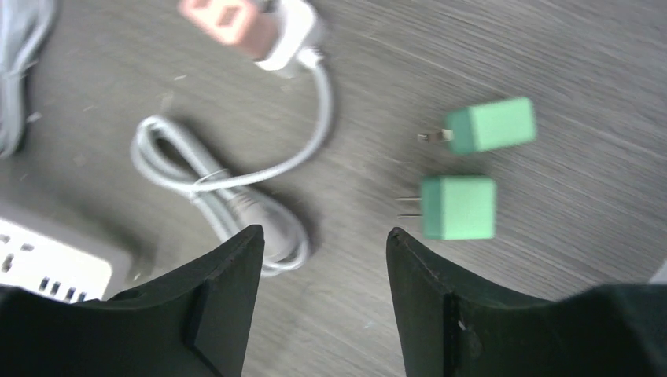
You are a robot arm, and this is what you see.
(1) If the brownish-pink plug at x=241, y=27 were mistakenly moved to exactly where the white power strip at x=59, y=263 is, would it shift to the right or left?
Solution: Left
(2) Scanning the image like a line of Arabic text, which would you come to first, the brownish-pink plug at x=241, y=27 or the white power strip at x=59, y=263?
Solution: The brownish-pink plug
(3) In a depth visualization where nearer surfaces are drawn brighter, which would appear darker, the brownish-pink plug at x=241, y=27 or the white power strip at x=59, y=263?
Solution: The white power strip
